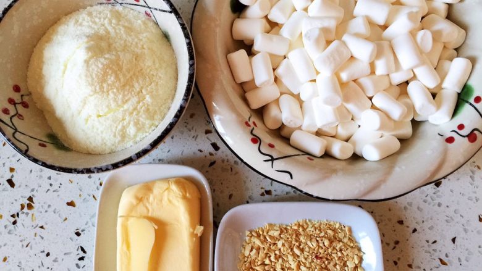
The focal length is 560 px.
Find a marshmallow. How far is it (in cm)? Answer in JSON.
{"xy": [308, 143], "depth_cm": 34.1}
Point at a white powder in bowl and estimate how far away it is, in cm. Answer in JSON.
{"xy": [103, 78], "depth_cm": 32.8}
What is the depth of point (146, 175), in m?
0.377
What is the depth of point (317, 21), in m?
0.339
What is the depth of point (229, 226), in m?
0.366
